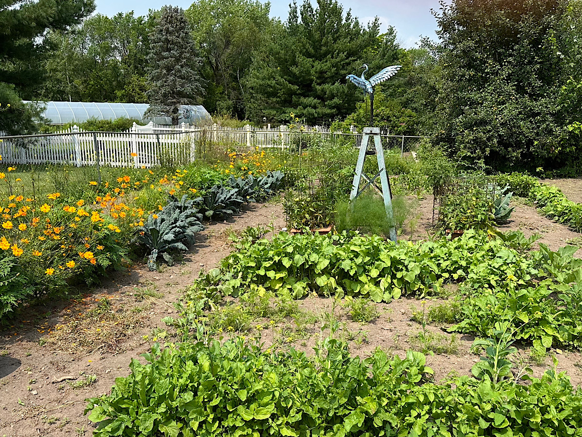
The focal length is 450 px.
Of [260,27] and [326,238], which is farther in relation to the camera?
[260,27]

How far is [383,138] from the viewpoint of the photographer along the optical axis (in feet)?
61.4

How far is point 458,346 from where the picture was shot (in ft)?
11.0

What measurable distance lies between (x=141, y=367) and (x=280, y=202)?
637 cm

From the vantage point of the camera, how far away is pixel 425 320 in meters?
3.80

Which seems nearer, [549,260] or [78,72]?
[549,260]

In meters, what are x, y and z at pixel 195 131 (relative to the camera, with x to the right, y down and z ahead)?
(-2.60, -2.37, 12.16)

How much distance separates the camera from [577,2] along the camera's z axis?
13.4 metres

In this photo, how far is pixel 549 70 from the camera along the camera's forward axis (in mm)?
12344

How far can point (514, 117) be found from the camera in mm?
11898

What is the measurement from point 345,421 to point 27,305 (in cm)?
319

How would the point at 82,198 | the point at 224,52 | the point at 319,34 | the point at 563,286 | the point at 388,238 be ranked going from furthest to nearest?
the point at 224,52, the point at 319,34, the point at 82,198, the point at 388,238, the point at 563,286

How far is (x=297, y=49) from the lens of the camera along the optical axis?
2519 centimetres

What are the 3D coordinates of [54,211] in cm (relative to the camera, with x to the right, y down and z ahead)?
(-242, -7, 457)

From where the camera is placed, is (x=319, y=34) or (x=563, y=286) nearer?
(x=563, y=286)

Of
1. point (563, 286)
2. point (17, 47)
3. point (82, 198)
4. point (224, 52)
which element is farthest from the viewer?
point (224, 52)

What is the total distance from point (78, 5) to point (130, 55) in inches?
1391

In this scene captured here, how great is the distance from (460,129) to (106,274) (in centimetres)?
1095

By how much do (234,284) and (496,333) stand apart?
2311mm

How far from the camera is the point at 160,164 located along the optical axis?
1059cm

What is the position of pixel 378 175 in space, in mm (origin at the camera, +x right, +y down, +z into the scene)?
(1153, -575, 5906)

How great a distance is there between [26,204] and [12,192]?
78.7 inches

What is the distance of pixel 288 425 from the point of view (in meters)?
2.42
